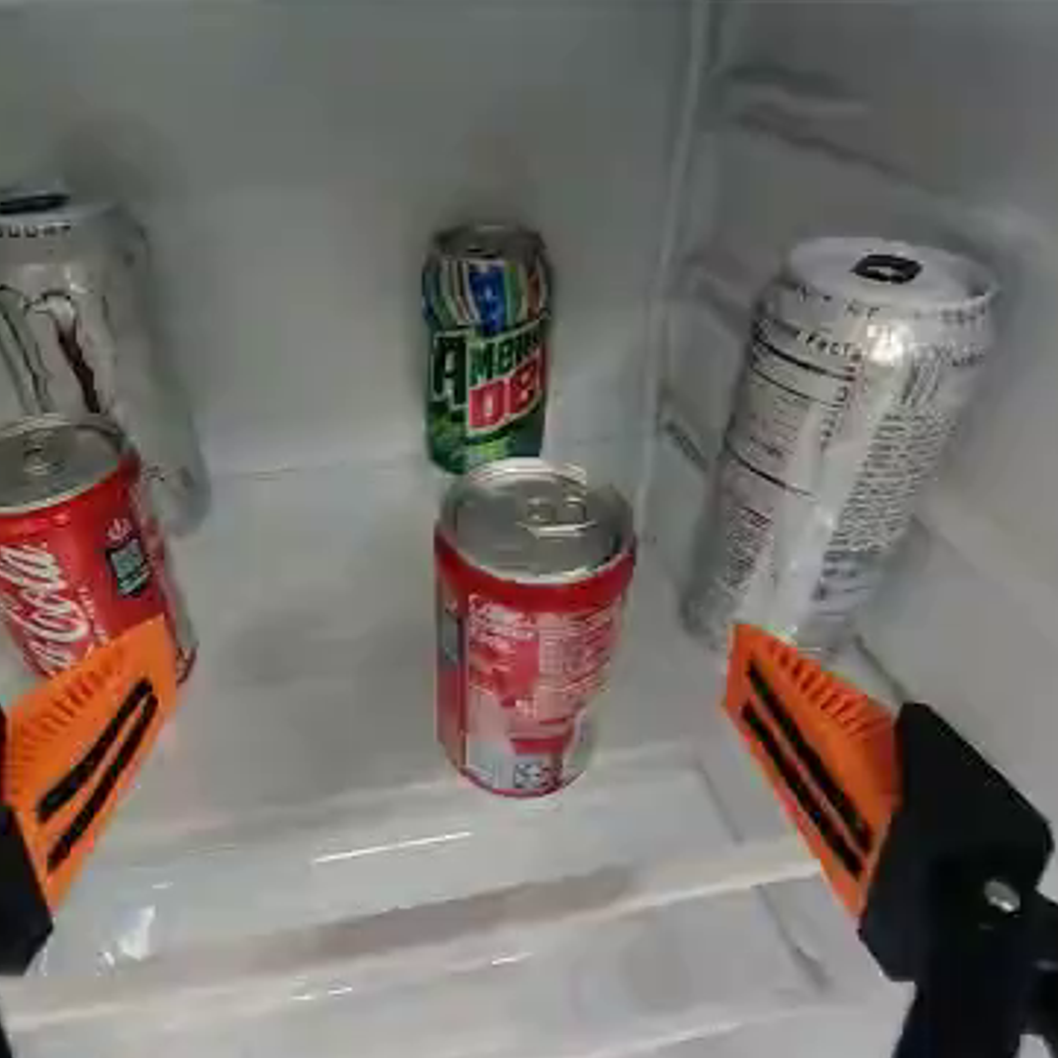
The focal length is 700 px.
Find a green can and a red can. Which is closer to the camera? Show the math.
Green can: at (487, 350), depth ≈ 33.3 cm
Red can: at (531, 631), depth ≈ 18.9 cm
Comparison: 18.9 < 33.3
Answer: red can
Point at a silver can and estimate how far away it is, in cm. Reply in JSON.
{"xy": [71, 315], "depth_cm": 26.3}
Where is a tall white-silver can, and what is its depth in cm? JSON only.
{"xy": [842, 438], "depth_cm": 20.4}
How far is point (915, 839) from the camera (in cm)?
11.1
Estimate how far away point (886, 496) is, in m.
0.215
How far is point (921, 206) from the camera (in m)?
0.229
